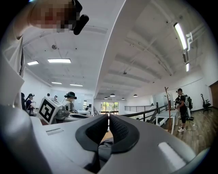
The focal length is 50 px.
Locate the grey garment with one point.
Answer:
[104,147]

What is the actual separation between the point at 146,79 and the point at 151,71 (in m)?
1.869

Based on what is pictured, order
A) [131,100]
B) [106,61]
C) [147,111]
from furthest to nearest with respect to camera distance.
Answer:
[131,100] → [147,111] → [106,61]

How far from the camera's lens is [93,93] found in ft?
20.939

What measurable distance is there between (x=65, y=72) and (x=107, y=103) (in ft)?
24.065

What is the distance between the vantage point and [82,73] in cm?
422.8

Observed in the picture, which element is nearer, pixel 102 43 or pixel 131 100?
pixel 102 43

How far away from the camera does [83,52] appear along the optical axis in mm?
2290

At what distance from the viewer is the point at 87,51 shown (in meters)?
2.257

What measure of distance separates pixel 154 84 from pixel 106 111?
26.051ft

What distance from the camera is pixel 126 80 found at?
548.8 cm

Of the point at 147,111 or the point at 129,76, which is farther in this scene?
the point at 129,76

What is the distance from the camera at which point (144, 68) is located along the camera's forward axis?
10.720 feet

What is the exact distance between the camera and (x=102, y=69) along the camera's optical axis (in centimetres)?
133.1

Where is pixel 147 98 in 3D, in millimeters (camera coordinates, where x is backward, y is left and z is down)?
(-5879, -5131, 1418)

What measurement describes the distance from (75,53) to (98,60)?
139.2cm

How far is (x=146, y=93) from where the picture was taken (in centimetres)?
582.8

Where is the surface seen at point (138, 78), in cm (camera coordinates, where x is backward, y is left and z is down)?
(-485.9, -310.3, -97.8)
